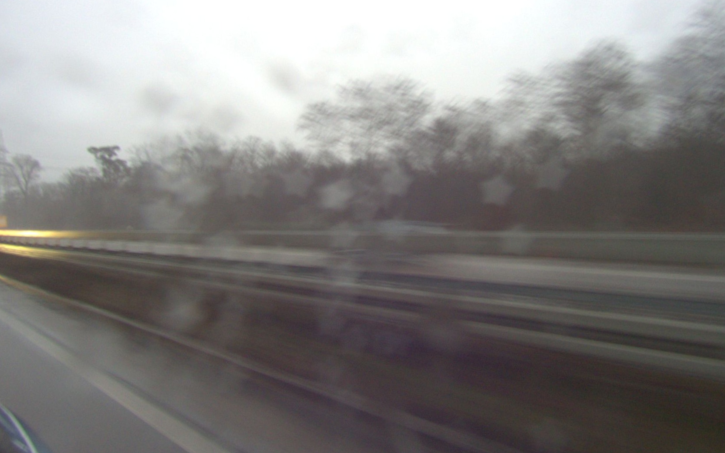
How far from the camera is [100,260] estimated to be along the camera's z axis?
377 inches

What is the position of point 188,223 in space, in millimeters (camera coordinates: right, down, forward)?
(-23050, -477, 57902)

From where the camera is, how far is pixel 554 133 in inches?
1421

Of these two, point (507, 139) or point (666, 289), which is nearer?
point (666, 289)

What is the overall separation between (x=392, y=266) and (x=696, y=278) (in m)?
2.45

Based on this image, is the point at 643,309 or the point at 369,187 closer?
the point at 643,309

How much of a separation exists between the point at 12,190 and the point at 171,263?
3860 millimetres

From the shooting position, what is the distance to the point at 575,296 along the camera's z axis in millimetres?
3786

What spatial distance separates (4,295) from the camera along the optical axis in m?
9.67

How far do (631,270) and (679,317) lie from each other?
1.28 ft

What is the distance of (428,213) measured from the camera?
13.5 ft

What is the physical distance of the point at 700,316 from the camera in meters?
2.92

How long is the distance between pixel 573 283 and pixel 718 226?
1.18m

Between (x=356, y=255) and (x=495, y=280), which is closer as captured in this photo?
(x=495, y=280)

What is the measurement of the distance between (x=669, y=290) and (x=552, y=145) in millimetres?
37115

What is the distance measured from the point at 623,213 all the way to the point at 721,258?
1.99ft

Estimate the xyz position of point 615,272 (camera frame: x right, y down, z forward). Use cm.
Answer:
(186, 33, 316)

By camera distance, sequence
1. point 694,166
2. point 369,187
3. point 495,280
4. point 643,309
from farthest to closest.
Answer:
point 694,166 → point 369,187 → point 495,280 → point 643,309

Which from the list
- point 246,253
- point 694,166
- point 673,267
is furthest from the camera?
point 694,166

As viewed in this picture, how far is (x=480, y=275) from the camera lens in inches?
164

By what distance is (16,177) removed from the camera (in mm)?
4227

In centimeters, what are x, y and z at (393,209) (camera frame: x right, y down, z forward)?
(33, -18, 447)

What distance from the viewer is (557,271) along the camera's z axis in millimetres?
3502
